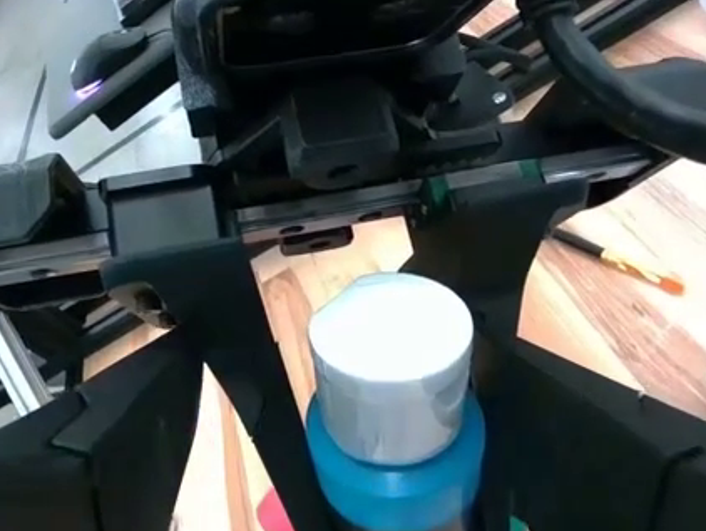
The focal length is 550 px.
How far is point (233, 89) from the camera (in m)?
0.110
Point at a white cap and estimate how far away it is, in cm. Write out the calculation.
Location: (393, 327)
Edges: (391, 273), (391, 464)
Span in pixels = 464 - 273 = 191 px
Physical span ≈ 3.2 cm
Depth = focal length · physical span / span in pixels = 550 · 3.2 / 191 = 9.2 cm
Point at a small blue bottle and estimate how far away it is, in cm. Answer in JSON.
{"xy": [393, 412], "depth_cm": 8.3}
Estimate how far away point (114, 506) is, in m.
0.066
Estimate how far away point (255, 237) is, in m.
0.131
